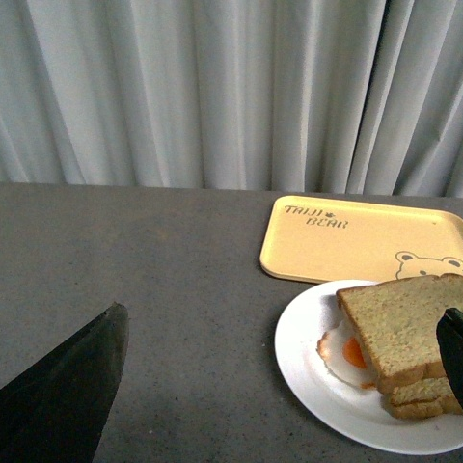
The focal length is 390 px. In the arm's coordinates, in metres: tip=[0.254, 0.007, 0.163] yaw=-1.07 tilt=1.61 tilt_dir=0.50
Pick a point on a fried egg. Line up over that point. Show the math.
Fried egg: at (347, 352)
Where the gripper would land: below the picture
Error right in the picture: about 0.100 m
Error up in the picture: about 0.208 m
Picture right, in the arm's axes = (cos(yaw), sin(yaw)) = (cos(-1.07), sin(-1.07)) = (0.480, -0.877)
Picture up, in the arm's axes = (-sin(yaw), cos(yaw)) = (0.877, 0.480)
Move = error right * picture right + error up * picture up = 0.100 * (0.480, -0.877) + 0.208 * (0.877, 0.480) = (0.230, 0.012) m
New position = tip + move = (0.254, 0.007) + (0.230, 0.012) = (0.484, 0.019) m
Length of the move = sqrt(0.230^2 + 0.012^2) = 0.230 m
Lined up to begin with (within 0.02 m)? 0.230 >= 0.02, so no
